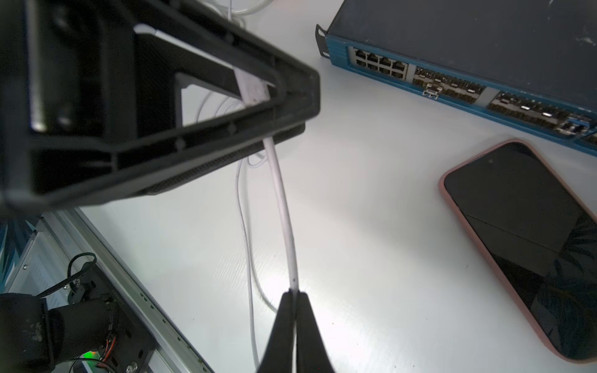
<question>depth check: the spot at pixel 237,321 beyond the spot at pixel 469,317?</question>
<answer>yes</answer>
<question>How far into the scene is the spot at pixel 106,303, counting from the camera in metres?</question>
<answer>0.298</answer>
<question>Tell me the distance from the viewpoint to the spot at pixel 394,82. I need it in metres.</question>
<answer>0.233</answer>
